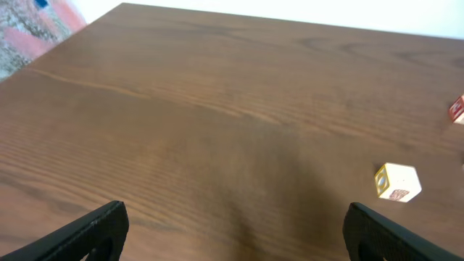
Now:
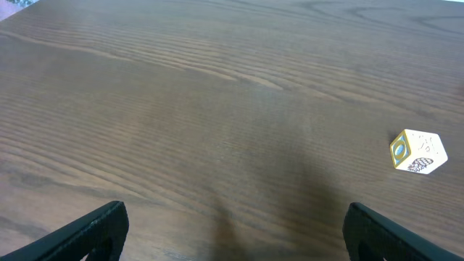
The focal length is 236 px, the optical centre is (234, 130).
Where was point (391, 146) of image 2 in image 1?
[375, 177]
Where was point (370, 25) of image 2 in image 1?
[360, 61]
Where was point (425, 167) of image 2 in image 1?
[403, 197]
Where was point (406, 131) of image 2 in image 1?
[386, 165]
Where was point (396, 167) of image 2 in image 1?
[380, 196]
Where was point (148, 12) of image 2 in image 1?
[161, 51]
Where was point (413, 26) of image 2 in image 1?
[398, 62]
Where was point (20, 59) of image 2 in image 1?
[52, 96]
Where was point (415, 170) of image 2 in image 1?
[395, 199]
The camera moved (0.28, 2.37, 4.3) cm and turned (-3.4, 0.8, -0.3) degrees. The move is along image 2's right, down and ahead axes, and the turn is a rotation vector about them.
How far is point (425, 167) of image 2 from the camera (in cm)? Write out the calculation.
In image 1: (403, 197)
Lens distortion: small
Corrected for the turn = (403, 197) rotated by (3.4, -0.8, 0.3) degrees = (395, 182)
Parallax in x = 395 − 425 = -30 px
Pixels from centre = 395 − 234 = 161 px
Depth = (focal length × move right − pixels from centre × move ahead) ÷ parallax = (236 × 0.28 − 161 × 4.3) ÷ (-30) = (66.08 − 692.3) ÷ (-30) = -626.22 ÷ (-30) = 20.9 cm
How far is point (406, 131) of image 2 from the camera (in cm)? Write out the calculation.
In image 1: (386, 165)
Lens distortion: small
Corrected for the turn = (386, 165) rotated by (3.4, -0.8, 0.3) degrees = (380, 151)
Parallax in x = 380 − 406 = -26 px
Pixels from centre = 380 − 234 = 146 px
Depth = (focal length × move right − pixels from centre × move ahead) ÷ parallax = (236 × 0.28 − 146 × 4.3) ÷ (-26) = (66.08 − 627.8) ÷ (-26) = -561.72 ÷ (-26) = 21.6 cm
